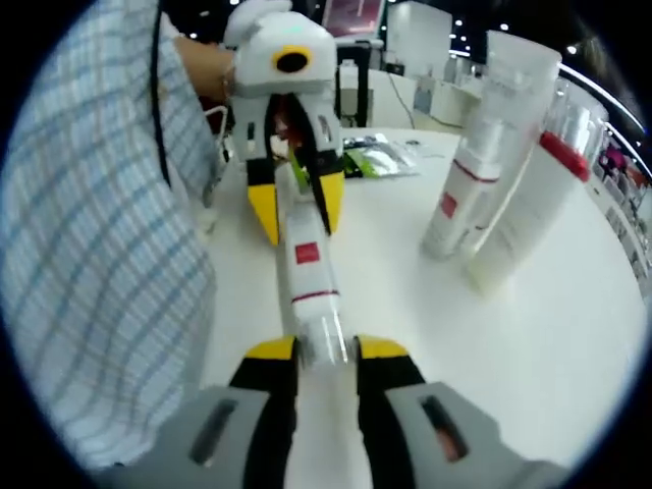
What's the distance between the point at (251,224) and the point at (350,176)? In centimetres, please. Approximately 12.6 centimetres.
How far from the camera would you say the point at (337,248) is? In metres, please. Its depth is about 0.178 metres.
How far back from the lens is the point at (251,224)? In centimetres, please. It's about 20.0 centimetres away.
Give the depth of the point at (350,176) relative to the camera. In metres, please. Maybe 0.243 metres.
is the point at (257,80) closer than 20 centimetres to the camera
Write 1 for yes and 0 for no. 1
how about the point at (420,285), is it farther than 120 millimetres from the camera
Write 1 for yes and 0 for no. 1
